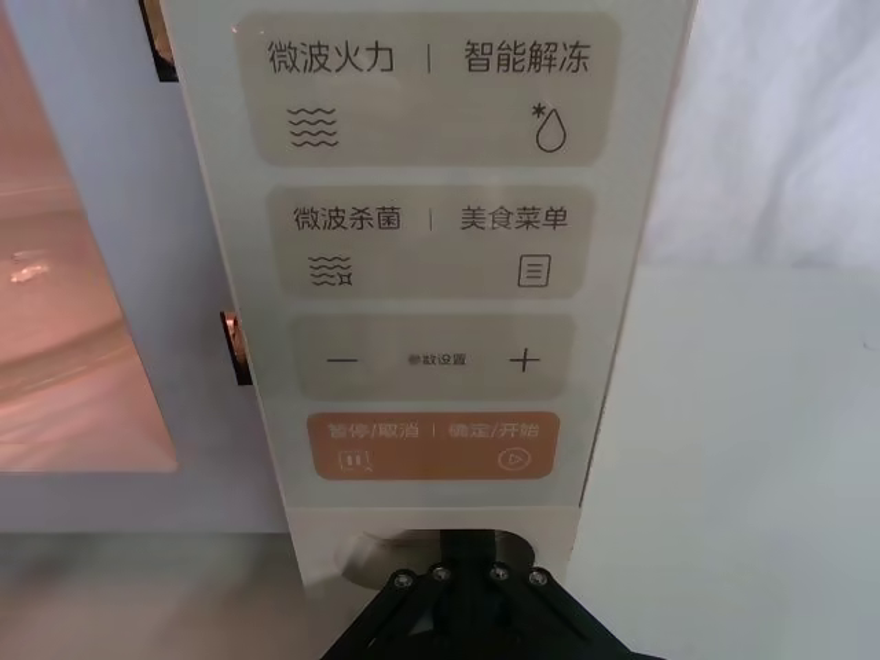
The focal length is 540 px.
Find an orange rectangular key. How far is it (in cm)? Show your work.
Location: (433, 446)
Edges: (311, 447), (556, 445)
Size in pixels = √((556 − 311)² + (447 − 445)²) = 245 px
True size ≈ 5.9 cm
Depth = focal length × true size / size in pixels = 540 × 5.9 / 245 = 13.0 cm
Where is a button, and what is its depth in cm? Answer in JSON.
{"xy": [362, 557], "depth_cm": 15.7}
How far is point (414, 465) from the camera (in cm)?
13.4
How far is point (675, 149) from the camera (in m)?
0.443
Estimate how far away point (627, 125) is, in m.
0.089
